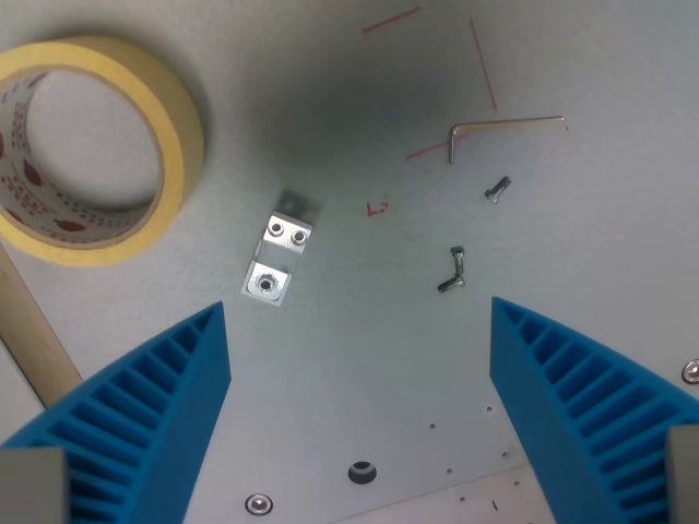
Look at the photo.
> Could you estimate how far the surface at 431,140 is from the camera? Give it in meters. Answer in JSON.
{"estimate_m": 0.338}
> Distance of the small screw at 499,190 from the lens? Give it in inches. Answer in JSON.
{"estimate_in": 13.7}
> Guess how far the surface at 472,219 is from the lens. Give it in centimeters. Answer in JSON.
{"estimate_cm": 35.6}
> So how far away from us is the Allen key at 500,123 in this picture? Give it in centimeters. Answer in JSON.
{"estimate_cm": 33.6}
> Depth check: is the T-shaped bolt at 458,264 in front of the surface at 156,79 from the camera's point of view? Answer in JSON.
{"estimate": false}
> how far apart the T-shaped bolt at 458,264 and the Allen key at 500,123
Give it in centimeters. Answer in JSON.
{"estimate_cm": 7.8}
